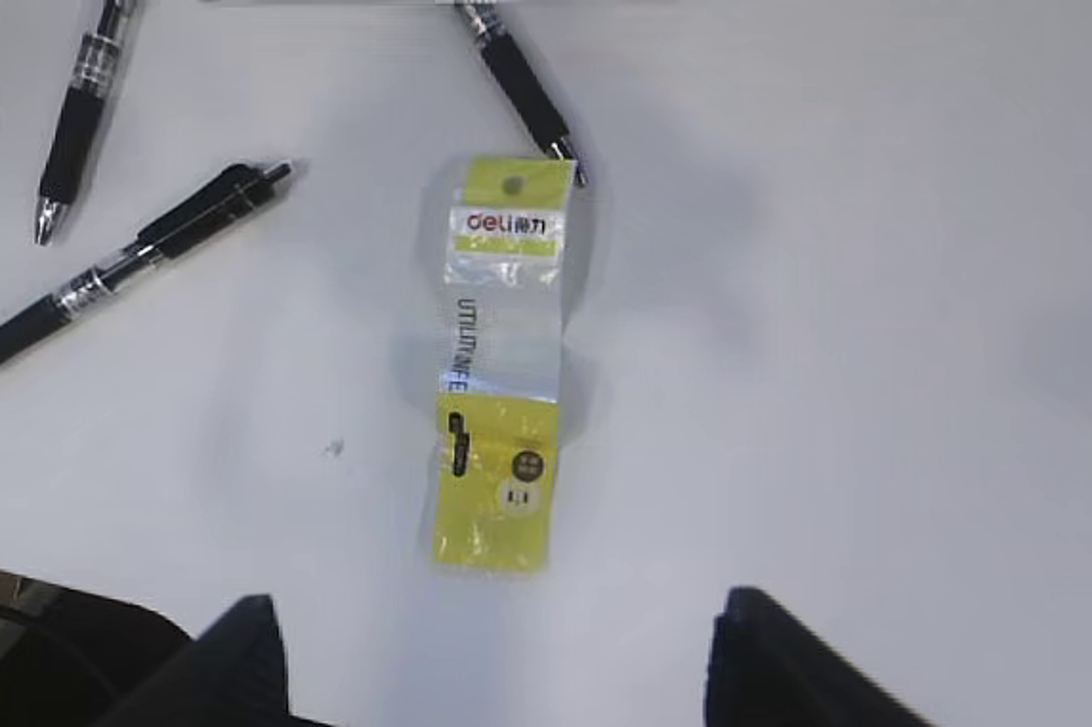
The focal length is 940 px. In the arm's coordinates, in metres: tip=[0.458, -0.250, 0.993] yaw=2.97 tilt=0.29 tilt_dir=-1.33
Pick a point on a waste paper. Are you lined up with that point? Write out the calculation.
Waste paper: pixel (501, 392)
Where the gripper would land: (545, 410)
Offset right in the picture ≈ -0.015 m
Offset up in the picture ≈ 0.005 m
Picture right, in the arm's axes = (cos(yaw), sin(yaw)) = (cos(2.97), sin(2.97)) = (-0.985, 0.171)
Picture up, in the arm's axes = (-sin(yaw), cos(yaw)) = (-0.171, -0.985)
Move = offset right × picture right + offset up × picture up = -0.015 × (-0.985, 0.171) + 0.005 × (-0.171, -0.985) = (0.014, -0.007) m
Goal = tip + move = (0.458, -0.250) + (0.014, -0.007) = (0.472, -0.257) m
Length of the move = √(0.014² + (-0.007)²) = 0.016 m
Lined up (within 0.02 m)? 0.016 < 0.02, so yes
